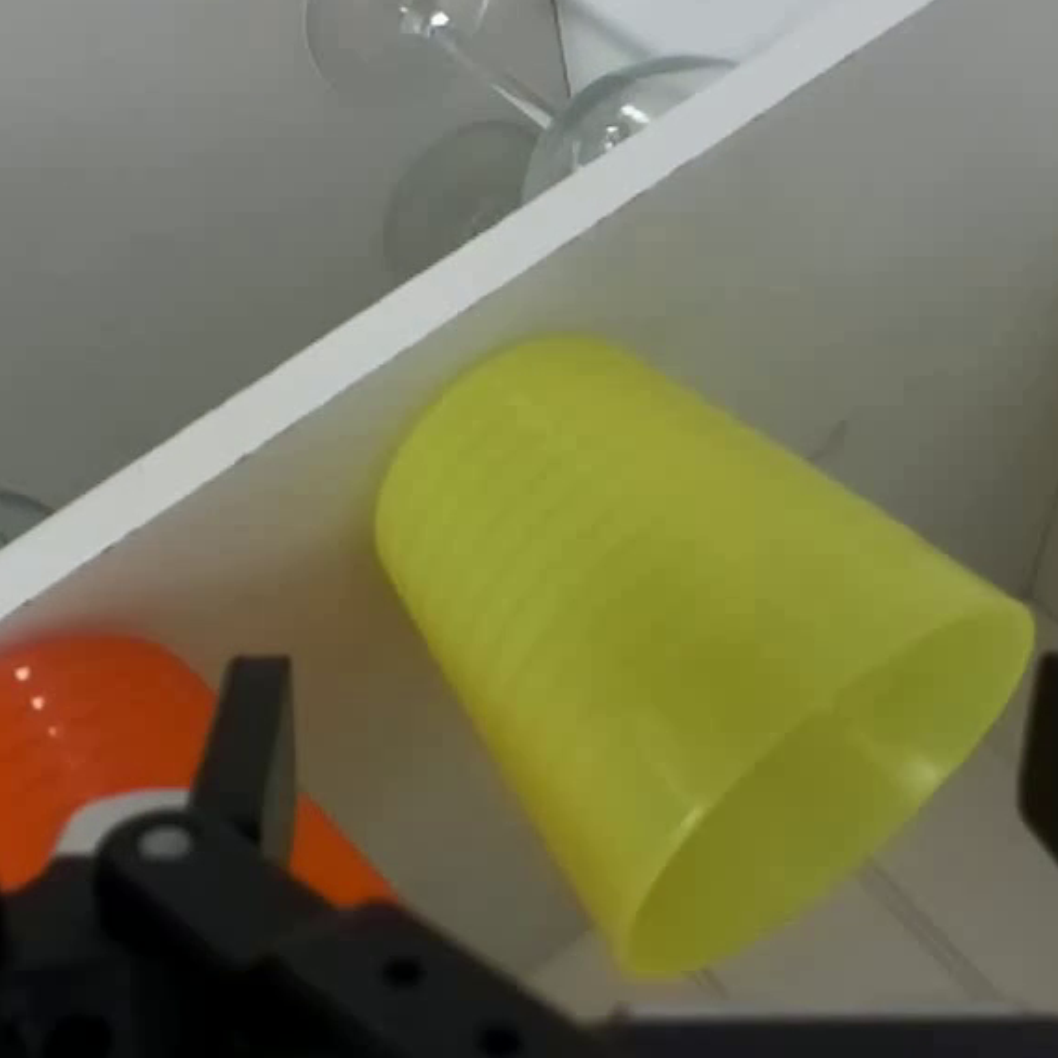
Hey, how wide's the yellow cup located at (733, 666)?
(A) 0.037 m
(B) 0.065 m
(B)
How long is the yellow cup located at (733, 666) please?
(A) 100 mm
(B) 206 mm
(A)
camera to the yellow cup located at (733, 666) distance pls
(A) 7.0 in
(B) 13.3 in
(A)
